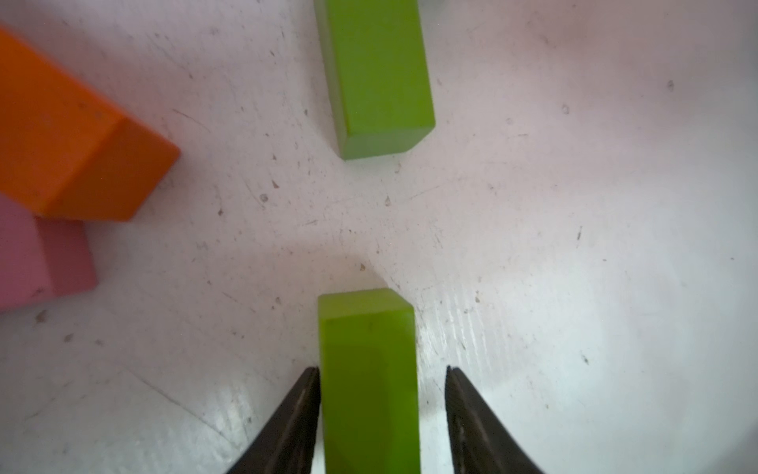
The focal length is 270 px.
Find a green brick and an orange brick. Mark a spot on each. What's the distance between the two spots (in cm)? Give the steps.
Green brick: at (367, 330), depth ≈ 8.0 cm
Orange brick: at (85, 162), depth ≈ 6.2 cm
Offset in the image plane ≈ 7.8 cm
Depth offset = 8.0 - 6.2 = 1.8 cm
Straight-line distance = √(offset in the image plane² + depth offset²) = √(7.8² + 1.8²) = 8.0 cm
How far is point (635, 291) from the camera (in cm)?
14.4
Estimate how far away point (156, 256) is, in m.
0.09
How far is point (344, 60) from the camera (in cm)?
7.8
